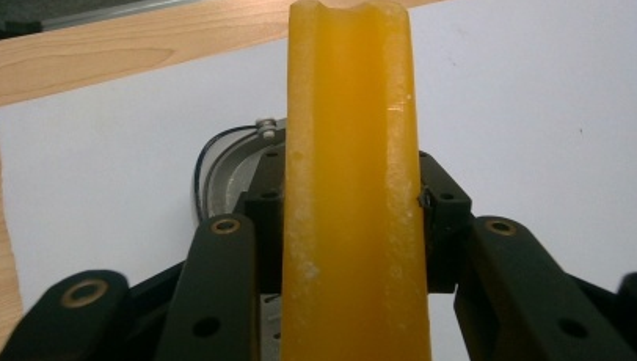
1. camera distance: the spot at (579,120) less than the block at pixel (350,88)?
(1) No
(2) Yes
1
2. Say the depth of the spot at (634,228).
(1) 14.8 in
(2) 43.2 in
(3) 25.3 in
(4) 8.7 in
4
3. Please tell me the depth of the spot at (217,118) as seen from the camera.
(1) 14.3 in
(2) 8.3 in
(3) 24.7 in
2
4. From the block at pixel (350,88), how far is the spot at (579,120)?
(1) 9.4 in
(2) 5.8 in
1
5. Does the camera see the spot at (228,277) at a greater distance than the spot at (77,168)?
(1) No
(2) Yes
1
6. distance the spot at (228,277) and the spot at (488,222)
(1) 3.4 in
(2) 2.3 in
2
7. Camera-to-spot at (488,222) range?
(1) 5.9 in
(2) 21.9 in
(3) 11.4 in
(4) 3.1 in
4
